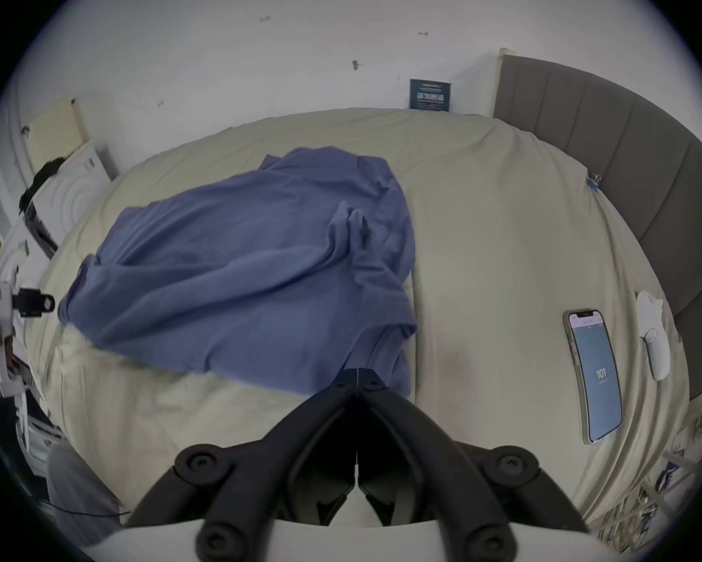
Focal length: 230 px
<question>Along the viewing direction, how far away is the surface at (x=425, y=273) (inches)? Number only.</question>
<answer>7.7</answer>
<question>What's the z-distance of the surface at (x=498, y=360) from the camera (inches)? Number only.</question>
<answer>5.8</answer>
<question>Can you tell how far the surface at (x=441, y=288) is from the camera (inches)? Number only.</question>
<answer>7.3</answer>
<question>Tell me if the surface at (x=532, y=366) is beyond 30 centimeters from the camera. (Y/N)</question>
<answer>N.</answer>
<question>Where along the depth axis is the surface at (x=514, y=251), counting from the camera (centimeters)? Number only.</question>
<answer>20.2</answer>
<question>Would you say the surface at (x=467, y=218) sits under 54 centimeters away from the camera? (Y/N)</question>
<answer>Y.</answer>
